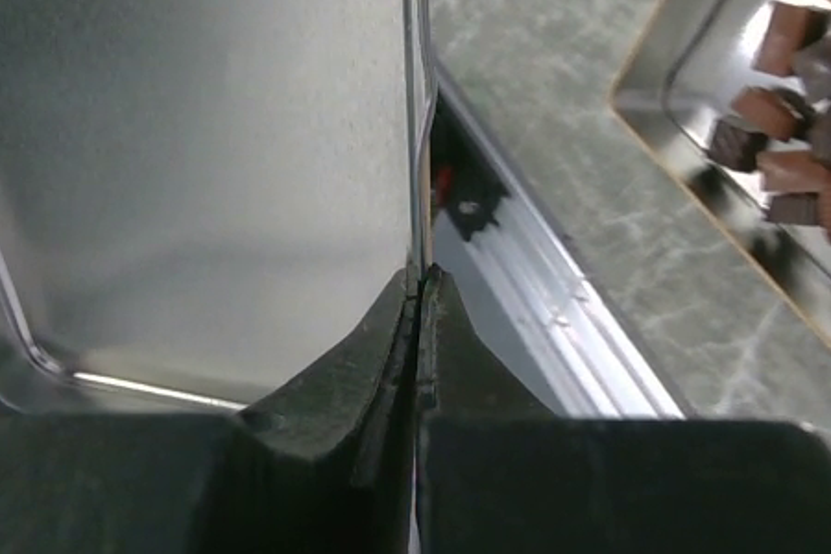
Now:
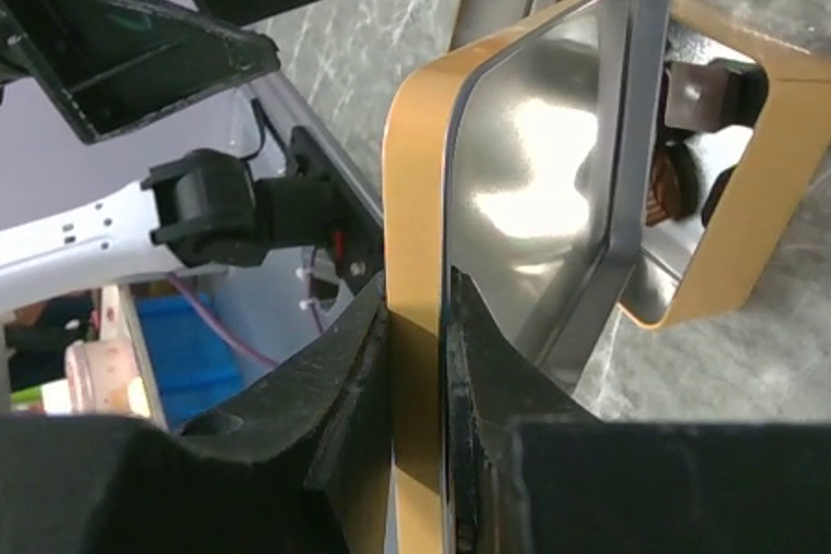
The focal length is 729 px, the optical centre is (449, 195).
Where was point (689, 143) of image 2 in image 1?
out of view
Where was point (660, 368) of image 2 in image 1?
[809, 368]
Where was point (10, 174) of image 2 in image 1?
hidden
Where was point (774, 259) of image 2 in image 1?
out of view
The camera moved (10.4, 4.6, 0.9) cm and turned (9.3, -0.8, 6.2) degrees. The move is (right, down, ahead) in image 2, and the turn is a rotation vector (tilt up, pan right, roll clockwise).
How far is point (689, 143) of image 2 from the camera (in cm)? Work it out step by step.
In image 1: out of view, so can't triangulate
Depth by eye ≈ 32.1 cm
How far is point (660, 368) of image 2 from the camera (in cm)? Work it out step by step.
In image 1: (809, 368)
Lens distortion: small
Corrected for the turn = (809, 368) rotated by (-9.3, 0.8, -6.2) degrees = (864, 457)
Parallax in x = 864 − 660 = 204 px
Pixels from centre = 864 − 449 = 415 px
Depth = (focal length × move right − pixels from centre × move ahead) / parallax = (729 × 10.4 − 415 × 0.9) / 204 = (7581.6 − 373.5) / 204 = 7208.1 / 204 = 35.3 cm
